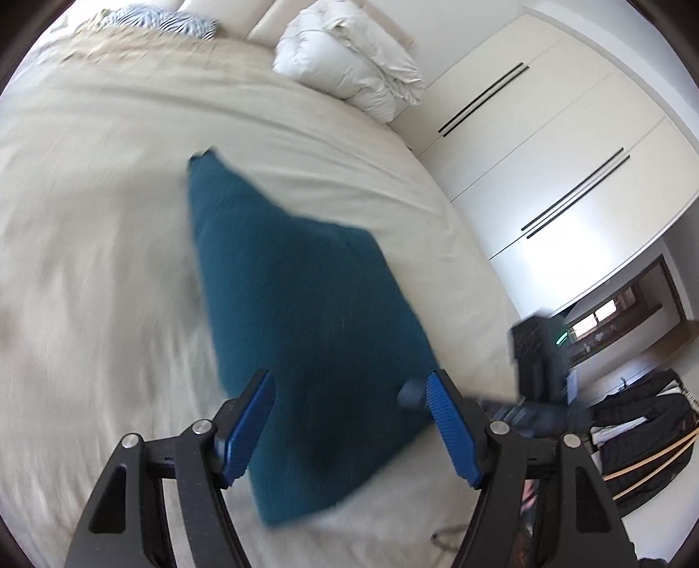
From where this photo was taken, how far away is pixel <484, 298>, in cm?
66.7

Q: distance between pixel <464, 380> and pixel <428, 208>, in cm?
52.5

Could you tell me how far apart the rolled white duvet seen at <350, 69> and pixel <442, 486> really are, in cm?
126.3

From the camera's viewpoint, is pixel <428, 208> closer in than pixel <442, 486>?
No

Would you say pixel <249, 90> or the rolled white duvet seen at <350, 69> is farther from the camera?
rolled white duvet seen at <350, 69>

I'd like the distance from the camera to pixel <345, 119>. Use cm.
81.6

